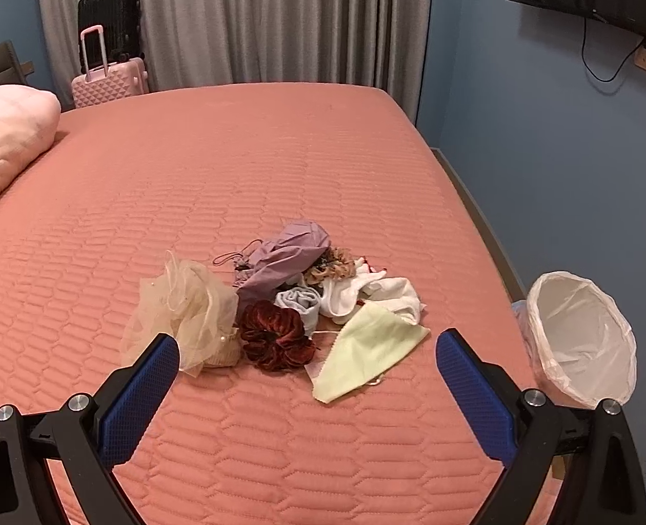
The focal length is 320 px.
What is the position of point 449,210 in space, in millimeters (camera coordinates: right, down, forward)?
(228, -90, 528)

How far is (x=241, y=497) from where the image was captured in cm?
21.4

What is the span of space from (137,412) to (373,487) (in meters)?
0.241

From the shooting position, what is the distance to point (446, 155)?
161.1 cm

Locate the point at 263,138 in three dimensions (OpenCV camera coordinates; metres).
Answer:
(-0.140, -0.294, 0.702)

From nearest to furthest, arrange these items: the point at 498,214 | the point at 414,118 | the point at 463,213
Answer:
1. the point at 463,213
2. the point at 498,214
3. the point at 414,118

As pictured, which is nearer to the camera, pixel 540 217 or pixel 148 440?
pixel 148 440

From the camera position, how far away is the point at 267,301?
12.54 inches

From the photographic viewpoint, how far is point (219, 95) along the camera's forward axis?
0.996 m

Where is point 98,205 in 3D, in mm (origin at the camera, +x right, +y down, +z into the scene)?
(-444, -107, 505)

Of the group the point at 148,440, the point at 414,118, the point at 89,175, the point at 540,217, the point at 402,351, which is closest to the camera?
the point at 148,440

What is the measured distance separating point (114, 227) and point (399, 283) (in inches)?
18.38

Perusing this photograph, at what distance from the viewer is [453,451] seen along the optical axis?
0.815ft

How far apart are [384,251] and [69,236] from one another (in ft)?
1.792

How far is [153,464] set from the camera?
0.221 metres

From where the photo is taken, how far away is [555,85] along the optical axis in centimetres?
66.5

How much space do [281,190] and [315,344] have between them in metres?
0.304

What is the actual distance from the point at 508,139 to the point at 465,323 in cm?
100.2

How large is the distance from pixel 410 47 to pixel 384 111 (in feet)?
2.673

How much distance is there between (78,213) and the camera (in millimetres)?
489

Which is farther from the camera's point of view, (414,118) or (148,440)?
(414,118)

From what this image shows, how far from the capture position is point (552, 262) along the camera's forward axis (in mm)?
800

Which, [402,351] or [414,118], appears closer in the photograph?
[402,351]
